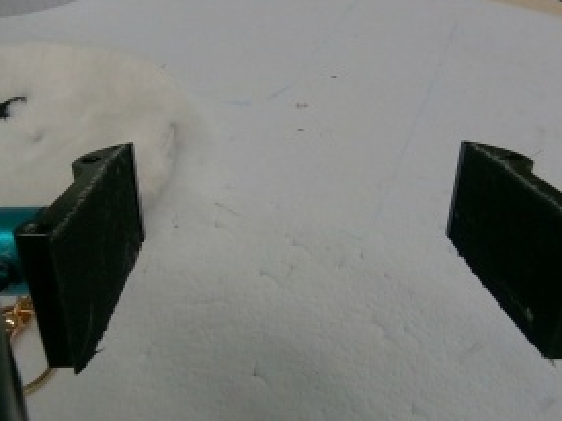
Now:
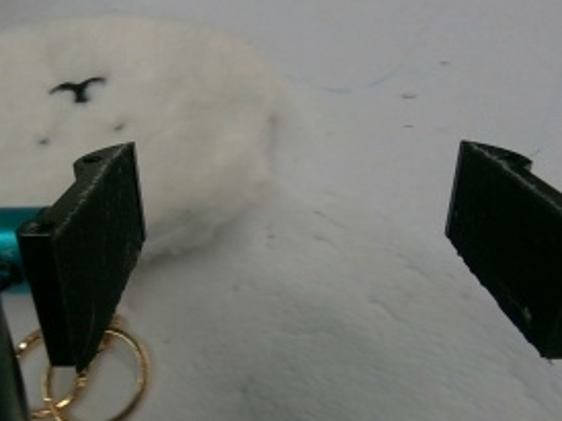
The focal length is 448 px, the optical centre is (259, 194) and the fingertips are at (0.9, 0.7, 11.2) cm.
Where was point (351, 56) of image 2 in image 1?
[252, 73]
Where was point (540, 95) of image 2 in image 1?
[413, 102]
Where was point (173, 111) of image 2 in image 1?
[86, 123]
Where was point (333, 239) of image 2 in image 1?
[230, 225]
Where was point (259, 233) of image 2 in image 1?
[166, 224]
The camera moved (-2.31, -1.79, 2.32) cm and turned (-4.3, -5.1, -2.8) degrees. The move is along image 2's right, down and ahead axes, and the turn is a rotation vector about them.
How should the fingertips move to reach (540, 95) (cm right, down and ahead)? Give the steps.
Same point in image 1: (413, 102)
Lens distortion: small
Without the rotation = (413, 102) rotated by (4.3, 5.1, 2.8) degrees = (468, 71)
Disparity in x = 468 − 540 = -72 px
Pixels from centre = 468 − 259 = 209 px
Depth = (focal length × move right − pixels from centre × move ahead) / disparity = (448 × (-2.31) − 209 × 2.32) / (-72) = (-1034.88 − 484.88) / (-72) = -1519.76 / (-72) = 21.1 cm
Right of the camera ≈ 13.4 cm
Down from the camera ≈ -4.7 cm
From the fingertips = (right, down, depth) − fingertips = (13.4, -4.7, 21.1) − (0.9, 0.7, 11.2) = (12.5, -5.4, 9.9) cm
Would the fingertips close on that exact spot? no
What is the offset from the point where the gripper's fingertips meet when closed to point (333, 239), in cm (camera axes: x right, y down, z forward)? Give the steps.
Same point in image 1: (230, 225)
Lens distortion: small
Without the rotation = (230, 225) rotated by (4.3, 5.1, 2.8) degrees = (269, 191)
Disparity in x = 269 − 333 = -64 px
Pixels from centre = 269 − 259 = 10 px
Depth = (focal length × move right − pixels from centre × move ahead) / disparity = (448 × (-2.31) − 10 × 2.32) / (-64) = (-1034.88 − 23.2) / (-64) = -1058.08 / (-64) = 16.5 cm
Right of the camera = (x − centre x) × depth / focal length = (333 − 259) × 16.5 / 448 = 2.7 cm
Down from the camera = (y − centre y) × depth / focal length = (239 − 194) × 16.5 / 448 = 1.7 cm
From the fingertips = (right, down, depth) − fingertips = (2.7, 1.7, 16.5) − (0.9, 0.7, 11.2) = (1.8, 1.0, 5.3) cm
Would the fingertips close on that exact spot? no
